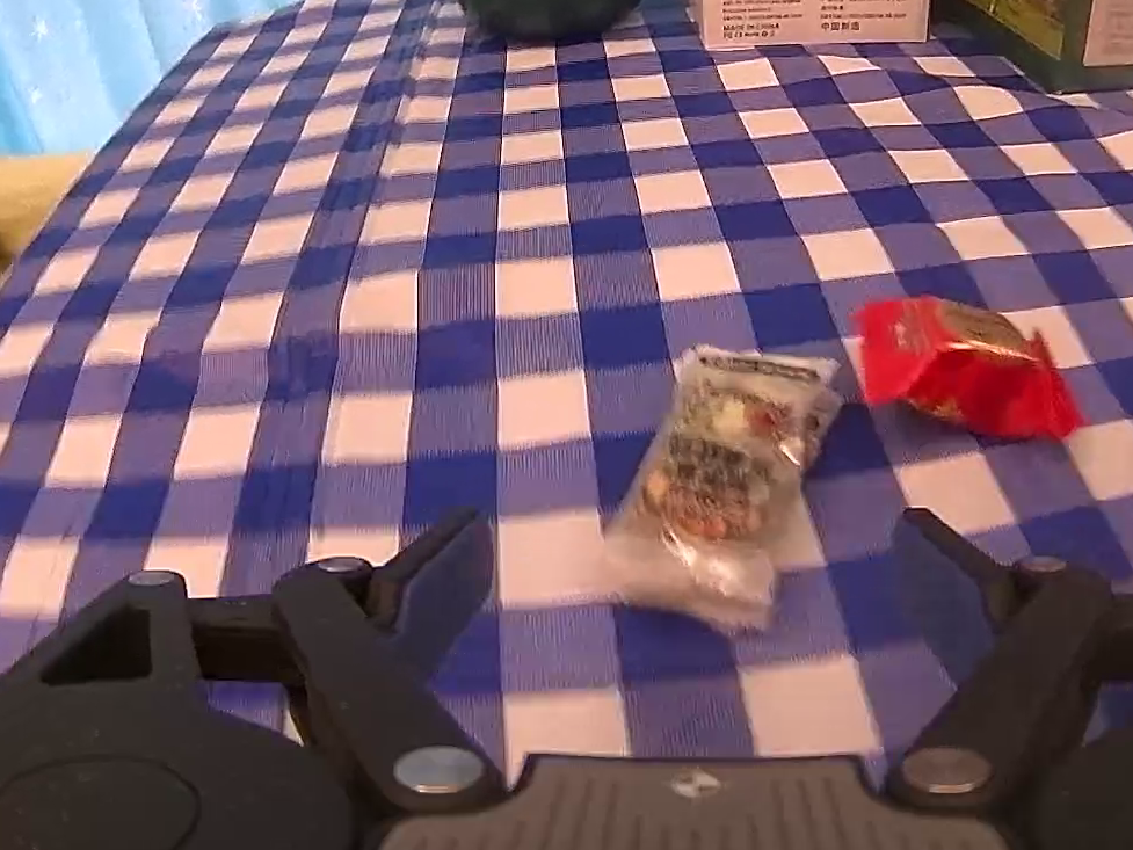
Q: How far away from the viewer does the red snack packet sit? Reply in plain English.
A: It's about 9.2 in away.
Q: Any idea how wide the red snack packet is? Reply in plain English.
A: It measures about 1.4 in.
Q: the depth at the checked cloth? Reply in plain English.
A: Maybe 13.0 in.
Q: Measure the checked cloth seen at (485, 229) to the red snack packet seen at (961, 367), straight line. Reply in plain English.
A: About 7.5 in.
